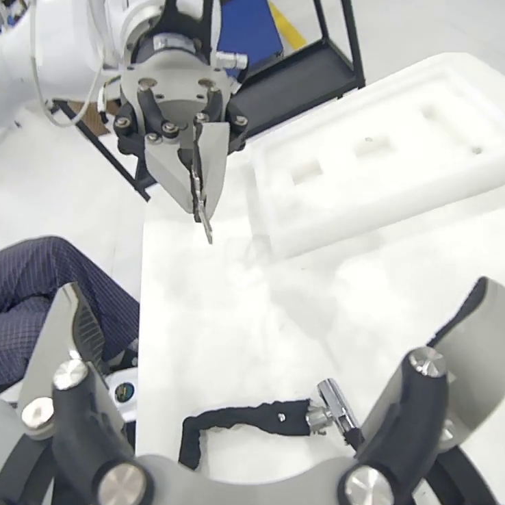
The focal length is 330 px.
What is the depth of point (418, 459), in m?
0.060
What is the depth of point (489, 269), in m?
0.311
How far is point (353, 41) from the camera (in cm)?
81.1
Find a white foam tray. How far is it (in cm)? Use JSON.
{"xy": [417, 142], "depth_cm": 38.8}
